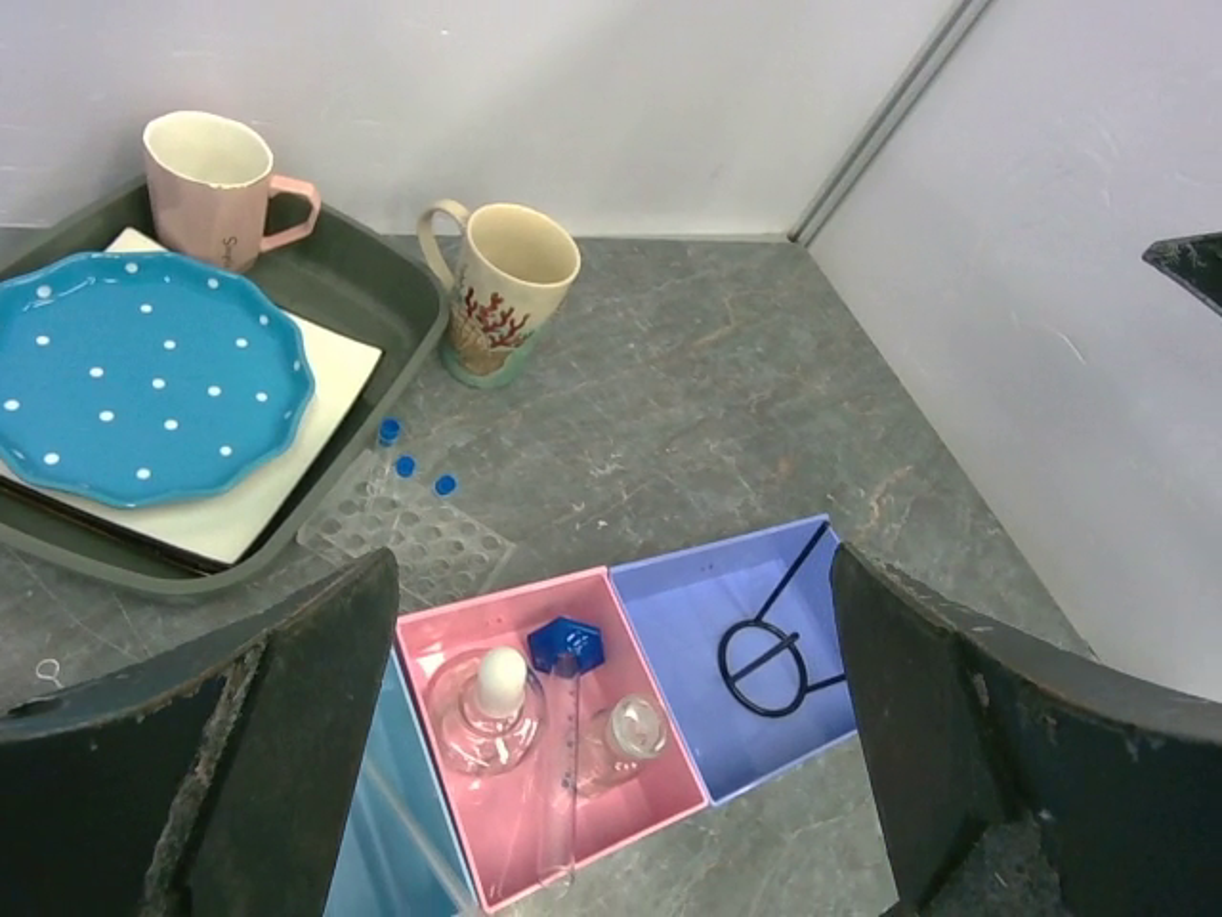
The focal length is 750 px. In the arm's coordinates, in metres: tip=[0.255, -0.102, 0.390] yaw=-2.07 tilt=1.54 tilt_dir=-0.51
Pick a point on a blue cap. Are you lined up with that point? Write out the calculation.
Blue cap: pixel (566, 635)
Spot straight below the gripper: (372, 866)
Error right in the picture: about 0.097 m
Error up in the picture: about 0.143 m
Picture right, in the arm's axes = (cos(yaw), sin(yaw)) = (cos(-2.07), sin(-2.07)) = (-0.479, -0.878)
Picture up, in the arm's axes = (-sin(yaw), cos(yaw)) = (0.878, -0.479)
Move = error right * picture right + error up * picture up = 0.097 * (-0.479, -0.878) + 0.143 * (0.878, -0.479) = (0.079, -0.154) m
New position = tip + move = (0.255, -0.102) + (0.079, -0.154) = (0.334, -0.256) m
Length of the move = sqrt(0.079^2 + (-0.154)^2) = 0.173 m
Lined up (within 0.02 m)? 0.173 >= 0.02, so no
